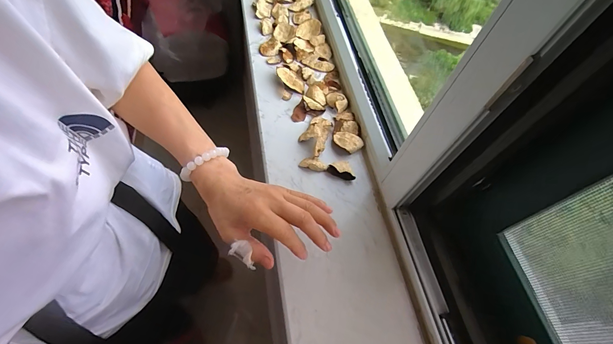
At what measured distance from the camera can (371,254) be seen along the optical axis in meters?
0.393

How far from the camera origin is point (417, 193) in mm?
386

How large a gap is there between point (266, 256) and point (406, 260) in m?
0.188

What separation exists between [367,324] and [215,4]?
1.383m

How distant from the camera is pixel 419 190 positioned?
379 millimetres

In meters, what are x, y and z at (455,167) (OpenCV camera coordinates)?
(0.161, -0.005, 0.326)

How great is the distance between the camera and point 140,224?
403 mm

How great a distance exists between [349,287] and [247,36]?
479 millimetres

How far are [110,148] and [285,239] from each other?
20.8 cm

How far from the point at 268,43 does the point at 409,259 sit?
444mm

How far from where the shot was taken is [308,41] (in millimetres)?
584

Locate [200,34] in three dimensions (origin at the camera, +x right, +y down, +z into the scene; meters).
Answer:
(-0.439, -0.566, 1.251)

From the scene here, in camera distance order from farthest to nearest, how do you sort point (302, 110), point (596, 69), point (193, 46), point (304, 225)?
point (193, 46), point (302, 110), point (304, 225), point (596, 69)

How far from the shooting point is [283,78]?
20.62 inches

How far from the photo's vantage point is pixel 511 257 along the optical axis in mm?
321

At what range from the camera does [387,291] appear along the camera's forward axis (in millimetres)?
371

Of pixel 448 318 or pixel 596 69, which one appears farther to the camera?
pixel 448 318

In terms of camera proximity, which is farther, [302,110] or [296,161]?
[302,110]

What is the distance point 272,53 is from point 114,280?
1.415 ft

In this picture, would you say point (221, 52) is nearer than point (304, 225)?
No

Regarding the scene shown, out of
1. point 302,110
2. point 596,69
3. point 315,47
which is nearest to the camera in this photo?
point 596,69

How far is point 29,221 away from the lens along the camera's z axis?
0.756 feet

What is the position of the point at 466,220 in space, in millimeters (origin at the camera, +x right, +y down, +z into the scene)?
(188, 57, 354)
